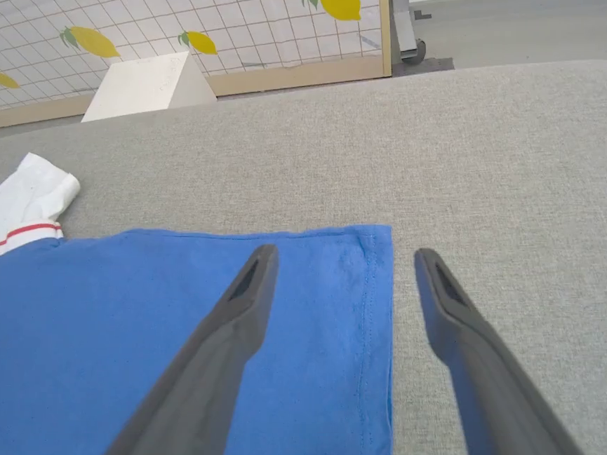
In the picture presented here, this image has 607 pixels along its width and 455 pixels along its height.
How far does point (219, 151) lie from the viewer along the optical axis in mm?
342

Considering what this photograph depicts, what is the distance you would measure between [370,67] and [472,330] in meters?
0.884

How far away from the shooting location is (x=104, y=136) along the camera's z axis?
1.327 feet

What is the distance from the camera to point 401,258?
0.241 meters

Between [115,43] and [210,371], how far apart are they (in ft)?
3.330

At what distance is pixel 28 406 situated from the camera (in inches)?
10.05

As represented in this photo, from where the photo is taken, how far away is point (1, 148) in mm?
445

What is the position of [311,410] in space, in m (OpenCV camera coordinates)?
(0.005, 0.111, 0.210)

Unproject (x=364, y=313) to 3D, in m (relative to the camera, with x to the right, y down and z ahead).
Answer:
(0.041, 0.057, 0.228)

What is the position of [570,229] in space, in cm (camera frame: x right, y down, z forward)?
(18.7, 0.2, 22.5)

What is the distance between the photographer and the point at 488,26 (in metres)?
0.864

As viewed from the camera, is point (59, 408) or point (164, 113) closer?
point (59, 408)

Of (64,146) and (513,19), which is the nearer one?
(64,146)

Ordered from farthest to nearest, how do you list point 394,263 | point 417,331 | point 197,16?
point 197,16 → point 394,263 → point 417,331

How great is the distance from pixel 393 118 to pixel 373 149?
1.71 inches

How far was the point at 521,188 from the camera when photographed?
24.7 cm

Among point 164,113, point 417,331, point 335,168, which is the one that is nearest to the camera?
point 417,331

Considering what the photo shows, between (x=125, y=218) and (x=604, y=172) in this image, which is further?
(x=125, y=218)

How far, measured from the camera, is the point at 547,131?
271 mm

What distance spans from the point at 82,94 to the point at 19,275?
2.929ft

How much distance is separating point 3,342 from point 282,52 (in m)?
0.773

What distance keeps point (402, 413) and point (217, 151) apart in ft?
0.893

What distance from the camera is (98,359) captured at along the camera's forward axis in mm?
258
